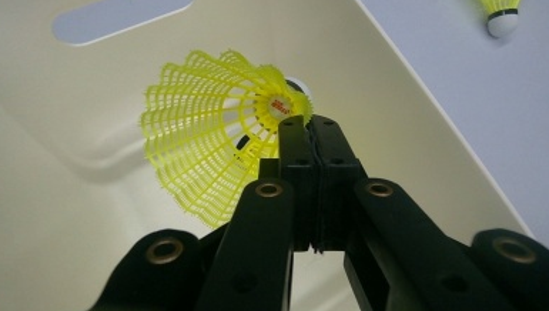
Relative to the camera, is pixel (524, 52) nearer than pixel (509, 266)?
no

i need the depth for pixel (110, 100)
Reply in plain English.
About 23.5 cm from the camera.

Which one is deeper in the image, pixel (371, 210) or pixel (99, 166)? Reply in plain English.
Pixel (99, 166) sits farther back.

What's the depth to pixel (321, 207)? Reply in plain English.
I'd say 8.9 cm.

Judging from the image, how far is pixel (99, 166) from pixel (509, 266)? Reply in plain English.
Estimated: 26.8 cm.

